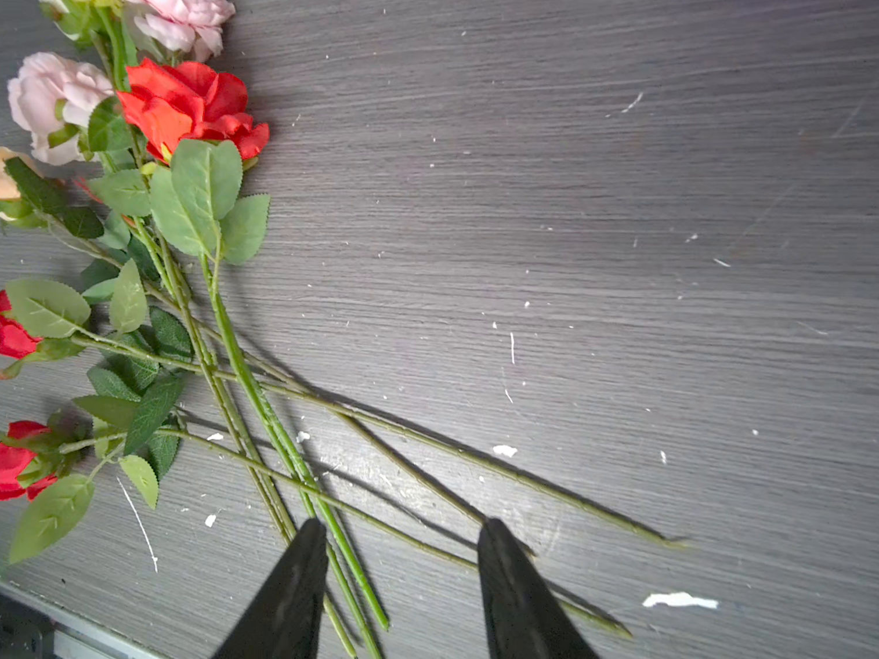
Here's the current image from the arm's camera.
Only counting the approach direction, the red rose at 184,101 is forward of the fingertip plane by 0.192 m.
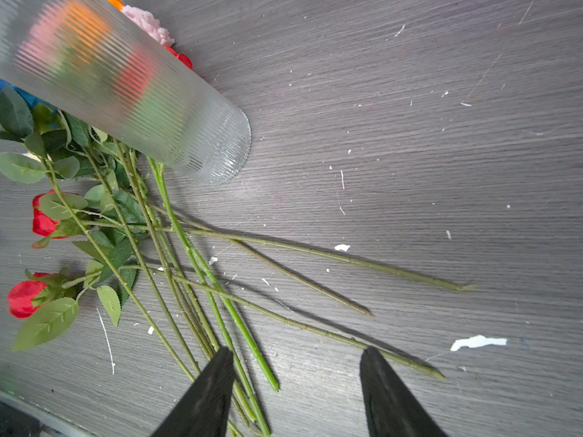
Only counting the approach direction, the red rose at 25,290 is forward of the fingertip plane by 0.168 m.
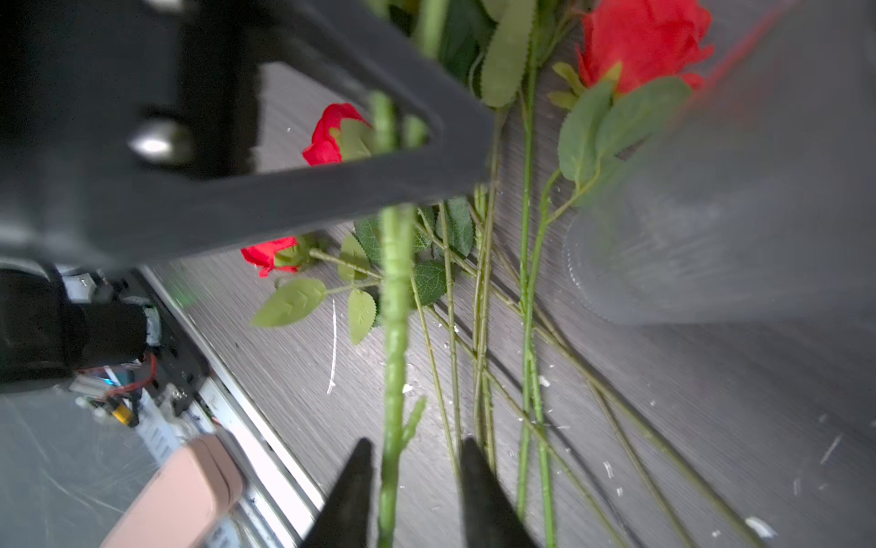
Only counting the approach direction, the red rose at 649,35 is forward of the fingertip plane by 0.141 m.
